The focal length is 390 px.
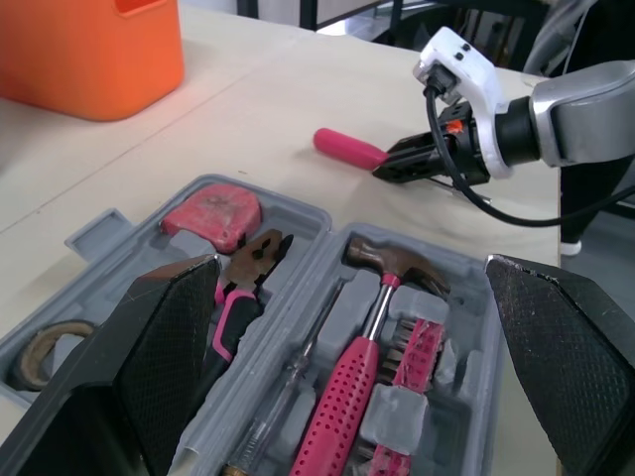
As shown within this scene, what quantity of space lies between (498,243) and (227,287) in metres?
0.215

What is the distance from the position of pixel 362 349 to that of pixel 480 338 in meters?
0.076

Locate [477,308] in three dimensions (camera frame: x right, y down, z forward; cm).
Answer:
(10.2, 4.6, 25.4)

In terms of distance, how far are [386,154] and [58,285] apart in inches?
11.02

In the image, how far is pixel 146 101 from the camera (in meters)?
0.434

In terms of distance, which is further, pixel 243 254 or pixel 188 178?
pixel 188 178

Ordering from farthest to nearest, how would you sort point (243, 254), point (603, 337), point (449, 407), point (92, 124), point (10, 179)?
point (92, 124)
point (10, 179)
point (243, 254)
point (449, 407)
point (603, 337)

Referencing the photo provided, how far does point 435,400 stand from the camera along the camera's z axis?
207 millimetres

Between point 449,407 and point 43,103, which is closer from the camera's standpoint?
point 449,407

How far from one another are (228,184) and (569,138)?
248 mm

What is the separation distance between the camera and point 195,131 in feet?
1.356

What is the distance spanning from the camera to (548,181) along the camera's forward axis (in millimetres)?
386

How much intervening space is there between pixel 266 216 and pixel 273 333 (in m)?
0.109

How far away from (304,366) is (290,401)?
2.0cm

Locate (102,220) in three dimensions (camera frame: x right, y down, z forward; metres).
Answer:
(-0.146, -0.012, 0.258)

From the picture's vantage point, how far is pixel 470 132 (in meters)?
0.297

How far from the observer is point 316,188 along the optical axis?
35.0 cm

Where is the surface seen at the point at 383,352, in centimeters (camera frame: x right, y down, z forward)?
(3.6, 6.7, 22.8)

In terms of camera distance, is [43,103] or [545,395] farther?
[43,103]

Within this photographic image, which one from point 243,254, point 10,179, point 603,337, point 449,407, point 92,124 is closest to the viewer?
point 603,337

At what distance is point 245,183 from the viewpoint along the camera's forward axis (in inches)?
12.33

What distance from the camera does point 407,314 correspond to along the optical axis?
0.241 meters

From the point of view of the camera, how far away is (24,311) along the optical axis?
0.238 metres
